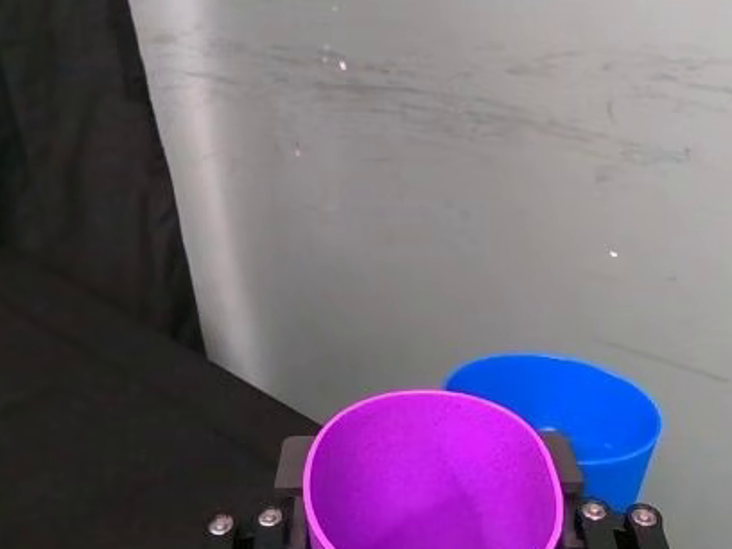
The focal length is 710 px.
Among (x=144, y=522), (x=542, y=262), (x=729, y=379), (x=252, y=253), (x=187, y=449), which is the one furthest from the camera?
(x=252, y=253)

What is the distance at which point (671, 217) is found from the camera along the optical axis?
573 millimetres

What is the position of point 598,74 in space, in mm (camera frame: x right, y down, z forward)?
(191, -165, 569)

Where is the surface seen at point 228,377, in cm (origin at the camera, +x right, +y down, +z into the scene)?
(-10.6, 7.9, 55.1)

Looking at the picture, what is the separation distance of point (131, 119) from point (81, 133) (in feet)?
0.20

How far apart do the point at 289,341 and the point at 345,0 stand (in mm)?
498

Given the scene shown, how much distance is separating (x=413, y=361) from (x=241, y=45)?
0.44 meters

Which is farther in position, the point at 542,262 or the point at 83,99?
the point at 83,99

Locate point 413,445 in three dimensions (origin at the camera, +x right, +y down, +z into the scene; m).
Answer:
(0.011, 0.040, 0.169)

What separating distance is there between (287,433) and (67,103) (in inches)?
22.17

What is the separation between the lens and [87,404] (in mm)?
530

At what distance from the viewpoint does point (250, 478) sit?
17.70 inches

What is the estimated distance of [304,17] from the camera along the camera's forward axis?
2.525 feet

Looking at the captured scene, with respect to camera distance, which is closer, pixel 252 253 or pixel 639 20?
pixel 639 20

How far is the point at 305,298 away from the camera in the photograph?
37.78 inches

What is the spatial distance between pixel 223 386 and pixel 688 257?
1.268 ft

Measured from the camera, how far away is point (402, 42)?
2.266 ft

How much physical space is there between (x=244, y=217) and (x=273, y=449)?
22.05 inches

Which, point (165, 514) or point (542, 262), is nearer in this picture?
point (165, 514)

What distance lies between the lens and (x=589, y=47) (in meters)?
0.57

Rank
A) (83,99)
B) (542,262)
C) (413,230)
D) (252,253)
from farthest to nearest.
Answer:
(252,253) > (83,99) > (413,230) > (542,262)

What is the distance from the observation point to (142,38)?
3.171ft

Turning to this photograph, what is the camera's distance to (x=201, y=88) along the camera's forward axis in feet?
3.11
